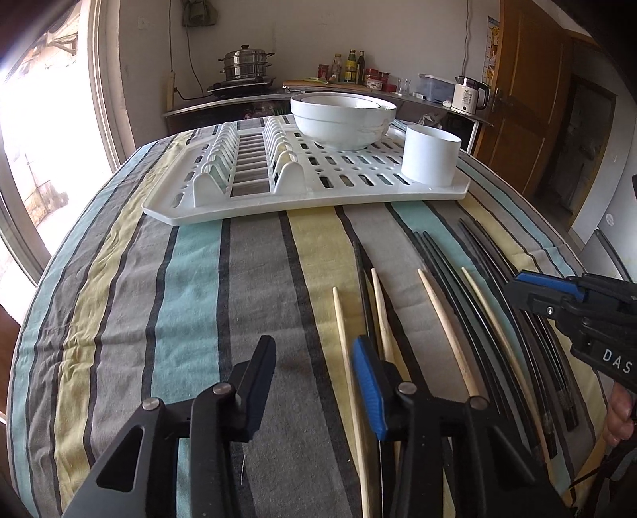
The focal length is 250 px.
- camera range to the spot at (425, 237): 20.1 cm.
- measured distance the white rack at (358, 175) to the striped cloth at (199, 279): 20.6 cm.
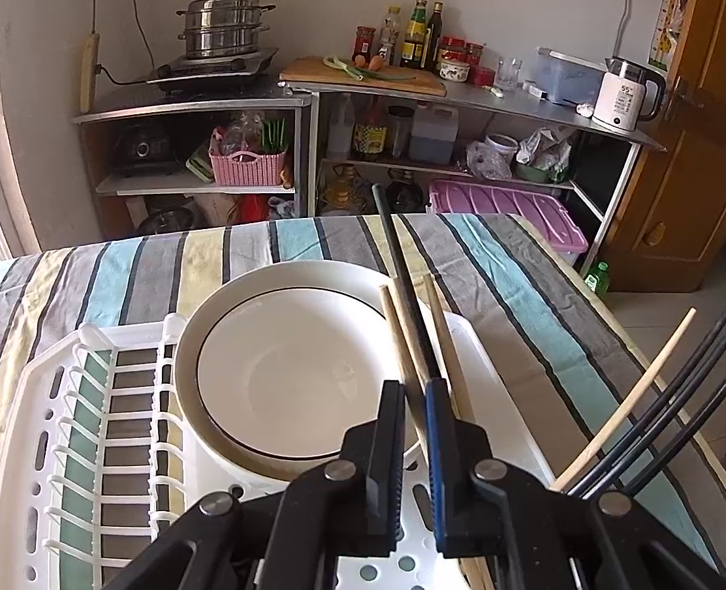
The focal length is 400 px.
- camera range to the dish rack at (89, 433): 22.5 cm.
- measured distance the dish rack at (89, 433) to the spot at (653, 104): 146.9 cm.
